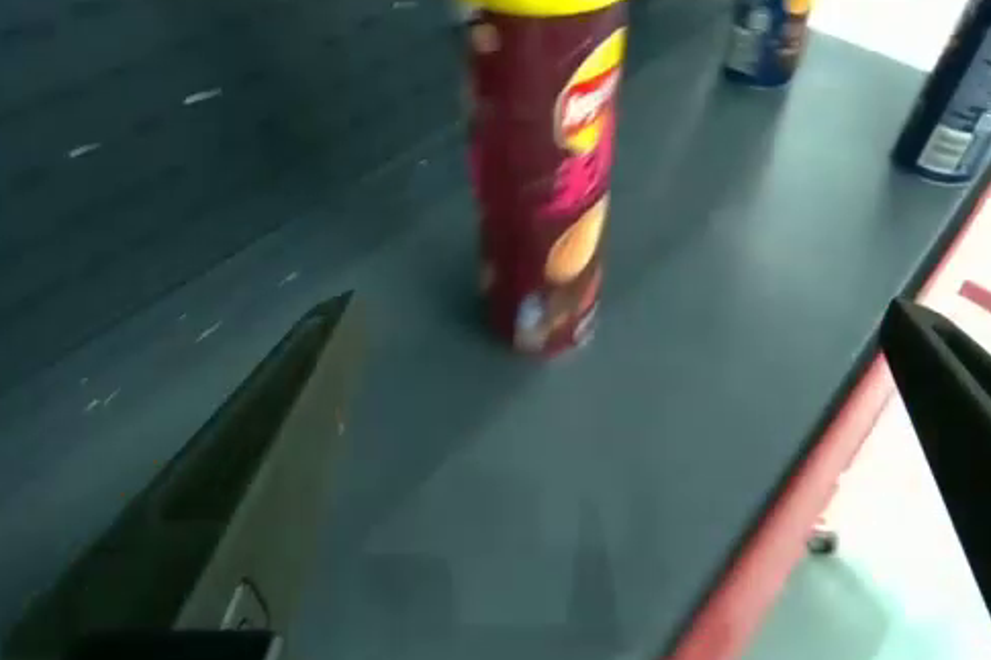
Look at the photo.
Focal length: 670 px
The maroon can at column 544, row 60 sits 24.4 centimeters from the camera.
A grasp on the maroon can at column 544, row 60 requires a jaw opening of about 6.1 centimeters.
